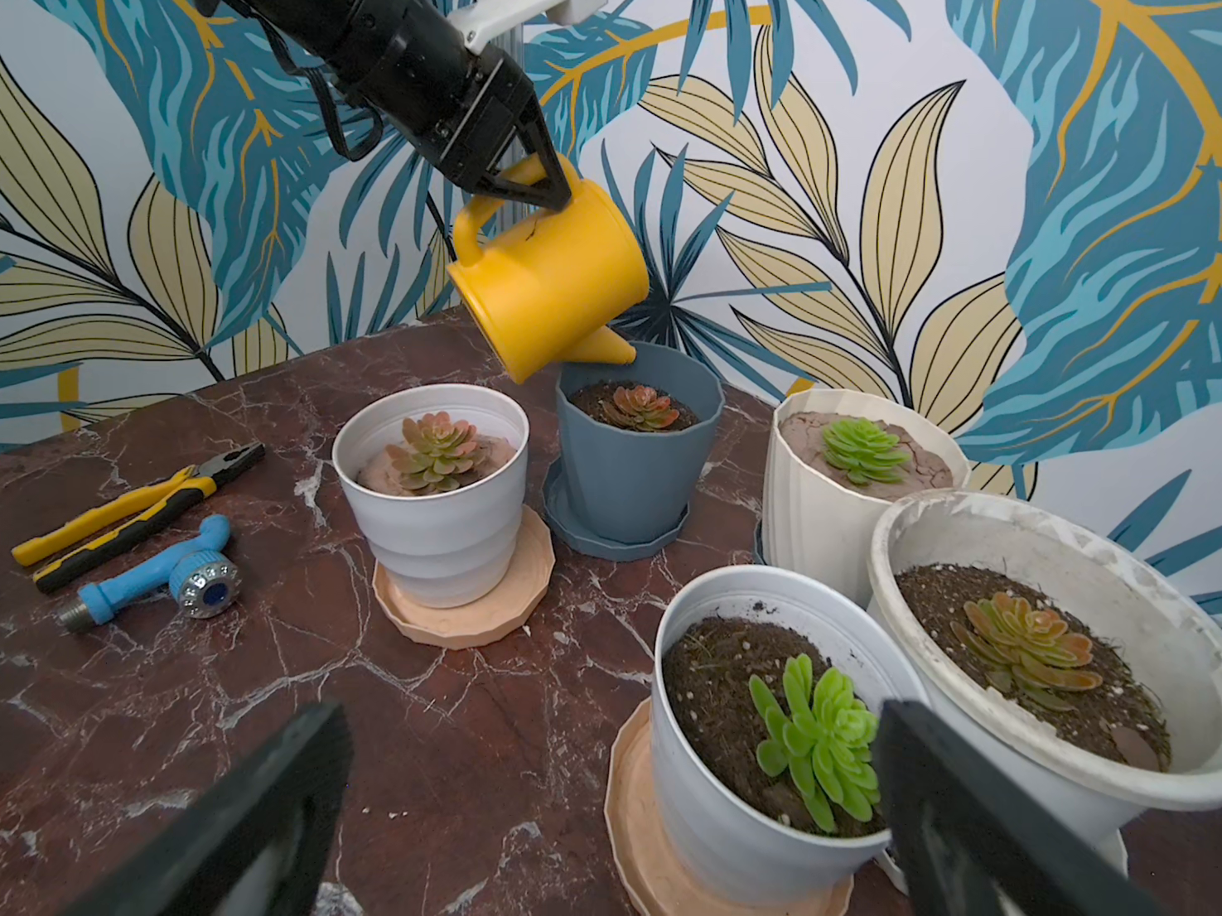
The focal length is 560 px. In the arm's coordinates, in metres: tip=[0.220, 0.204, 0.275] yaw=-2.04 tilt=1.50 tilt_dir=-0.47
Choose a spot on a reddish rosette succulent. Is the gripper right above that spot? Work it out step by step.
Reddish rosette succulent: pixel (636, 407)
Going straight down, the gripper lands: below the image
Gap right in the image ≈ 0.028 m
Gap up in the image ≈ 0.336 m
Image right, in the arm's axes = (cos(yaw), sin(yaw)) = (cos(-2.04), sin(-2.04)) = (-0.452, -0.892)
Image up, in the arm's axes = (-sin(yaw), cos(yaw)) = (0.892, -0.452)
Move = gap right × image right + gap up × image up = 0.028 × (-0.452, -0.892) + 0.336 × (0.892, -0.452) = (0.287, -0.177) m
Target = tip + move = (0.220, 0.204) + (0.287, -0.177) = (0.507, 0.027) m
Length of the move = √(0.287² + (-0.177)²) = 0.337 m
Lined up (within 0.02 m)? 0.337 ≥ 0.02, so no
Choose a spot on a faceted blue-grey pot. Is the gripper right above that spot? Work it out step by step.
Faceted blue-grey pot: pixel (636, 474)
Going straight down, the gripper lands: below the image
Gap right in the image ≈ 0.028 m
Gap up in the image ≈ 0.280 m
Image right, in the arm's axes = (cos(yaw), sin(yaw)) = (cos(-2.04), sin(-2.04)) = (-0.452, -0.892)
Image up, in the arm's axes = (-sin(yaw), cos(yaw)) = (0.892, -0.452)
Move = gap right × image right + gap up × image up = 0.028 × (-0.452, -0.892) + 0.280 × (0.892, -0.452) = (0.237, -0.152) m
Target = tip + move = (0.220, 0.204) + (0.237, -0.152) = (0.457, 0.052) m
Length of the move = √(0.237² + (-0.152)²) = 0.282 m
Lined up (within 0.02 m)? 0.282 ≥ 0.02, so no
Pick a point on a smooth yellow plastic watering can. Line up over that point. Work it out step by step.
Smooth yellow plastic watering can: pixel (550, 283)
Going straight down, the gripper lands: below the image
Gap right in the image ≈ -0.040 m
Gap up in the image ≈ 0.284 m
Image right, in the arm's axes = (cos(yaw), sin(yaw)) = (cos(-2.04), sin(-2.04)) = (-0.452, -0.892)
Image up, in the arm's axes = (-sin(yaw), cos(yaw)) = (0.892, -0.452)
Move = gap right × image right + gap up × image up = -0.040 × (-0.452, -0.892) + 0.284 × (0.892, -0.452) = (0.271, -0.093) m
Target = tip + move = (0.220, 0.204) + (0.271, -0.093) = (0.491, 0.111) m
Length of the move = √(0.271² + (-0.093)²) = 0.287 m
Lined up before moving (within 0.02 m)? 0.287 ≥ 0.02, so no
